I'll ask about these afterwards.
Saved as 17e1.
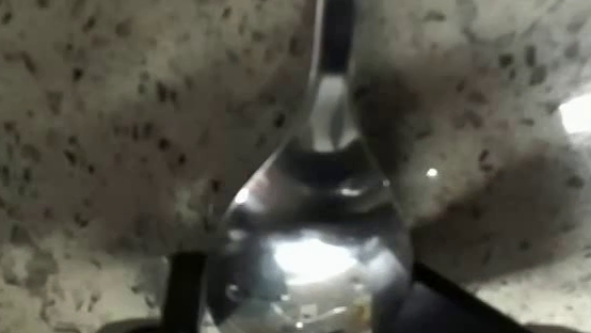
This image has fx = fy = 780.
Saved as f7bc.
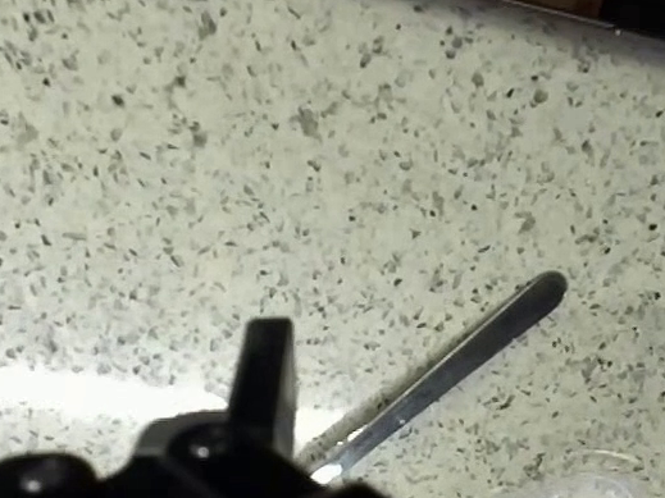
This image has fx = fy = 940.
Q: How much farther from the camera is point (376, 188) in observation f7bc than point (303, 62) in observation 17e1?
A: 15.5 cm
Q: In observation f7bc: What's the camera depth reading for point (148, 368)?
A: Approx. 31.4 cm
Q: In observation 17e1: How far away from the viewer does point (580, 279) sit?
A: Approx. 17.1 cm
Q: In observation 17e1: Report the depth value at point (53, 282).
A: Approx. 16.4 cm
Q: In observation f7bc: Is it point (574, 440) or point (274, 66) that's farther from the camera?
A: Point (574, 440)
